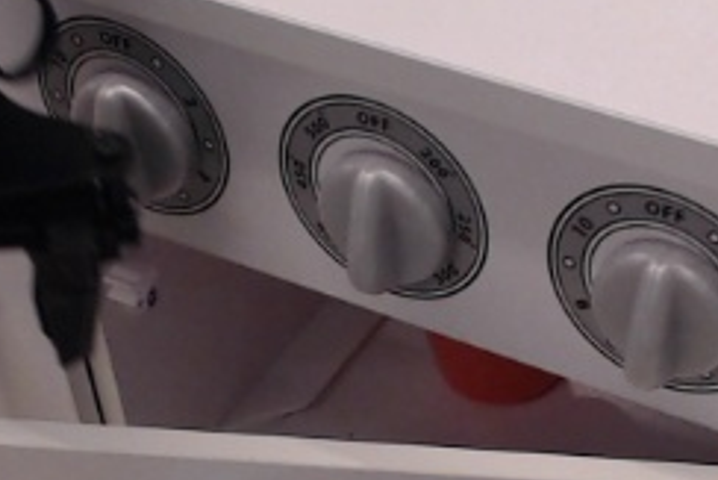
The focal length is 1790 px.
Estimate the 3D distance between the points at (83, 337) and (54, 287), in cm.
2.3
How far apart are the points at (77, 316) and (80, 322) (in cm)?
0.3
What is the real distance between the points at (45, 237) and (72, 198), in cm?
1.2
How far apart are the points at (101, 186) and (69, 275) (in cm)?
2.4
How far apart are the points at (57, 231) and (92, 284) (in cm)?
1.7
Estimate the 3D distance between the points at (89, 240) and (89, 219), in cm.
0.6
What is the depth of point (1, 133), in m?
0.43
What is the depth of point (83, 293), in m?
0.44
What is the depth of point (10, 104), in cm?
43.1
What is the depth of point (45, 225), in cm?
43.5
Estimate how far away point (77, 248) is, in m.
0.43
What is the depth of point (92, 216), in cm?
43.2
